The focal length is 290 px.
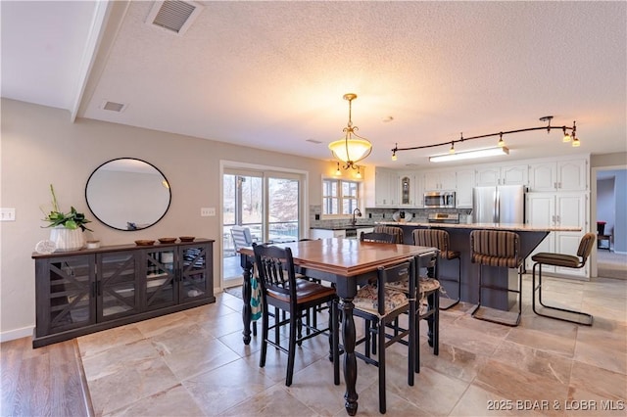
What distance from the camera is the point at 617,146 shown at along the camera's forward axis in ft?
14.8

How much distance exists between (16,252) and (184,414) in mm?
2478

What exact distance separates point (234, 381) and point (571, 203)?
615 cm

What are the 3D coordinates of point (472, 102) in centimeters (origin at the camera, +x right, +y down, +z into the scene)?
(148, -99, 268)

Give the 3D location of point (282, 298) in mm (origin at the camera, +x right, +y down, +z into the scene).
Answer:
(-231, 672, 2158)

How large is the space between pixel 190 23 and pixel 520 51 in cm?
200

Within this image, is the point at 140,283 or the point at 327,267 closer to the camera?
the point at 327,267

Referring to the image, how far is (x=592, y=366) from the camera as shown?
223 cm

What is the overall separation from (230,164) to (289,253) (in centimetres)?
289

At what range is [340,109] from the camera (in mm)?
2863

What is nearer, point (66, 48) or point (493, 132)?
point (66, 48)

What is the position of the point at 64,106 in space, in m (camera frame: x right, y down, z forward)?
(-2.54, -1.04, 2.94)

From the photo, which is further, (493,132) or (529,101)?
(493,132)

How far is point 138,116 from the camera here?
3.14 meters

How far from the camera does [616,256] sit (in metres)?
7.08

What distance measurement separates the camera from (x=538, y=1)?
55.1 inches

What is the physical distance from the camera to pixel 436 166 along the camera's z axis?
21.8 feet

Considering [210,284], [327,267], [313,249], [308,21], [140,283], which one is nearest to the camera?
[308,21]

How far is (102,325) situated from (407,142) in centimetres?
437

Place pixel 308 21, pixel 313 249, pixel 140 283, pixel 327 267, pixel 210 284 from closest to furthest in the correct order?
pixel 308 21 → pixel 327 267 → pixel 313 249 → pixel 140 283 → pixel 210 284

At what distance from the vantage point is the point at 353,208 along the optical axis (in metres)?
6.58

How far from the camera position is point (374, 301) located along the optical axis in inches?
76.4

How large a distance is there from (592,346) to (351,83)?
312cm
